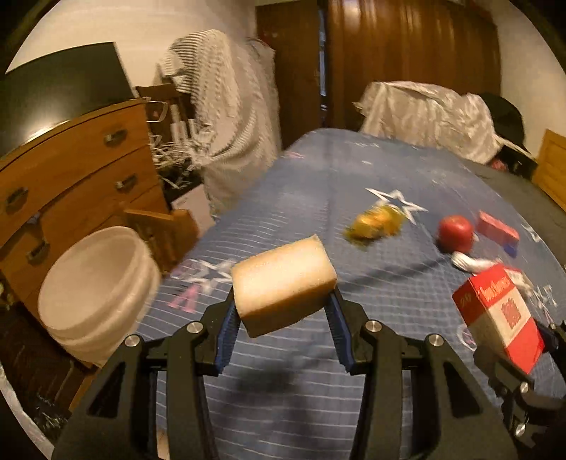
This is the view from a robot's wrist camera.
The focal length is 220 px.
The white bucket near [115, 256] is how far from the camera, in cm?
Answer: approximately 33.9 centimeters
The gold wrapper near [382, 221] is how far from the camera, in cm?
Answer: approximately 32.6 centimeters
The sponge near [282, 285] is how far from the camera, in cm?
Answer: approximately 10.1 centimeters
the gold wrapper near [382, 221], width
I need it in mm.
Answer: approximately 49 millimeters
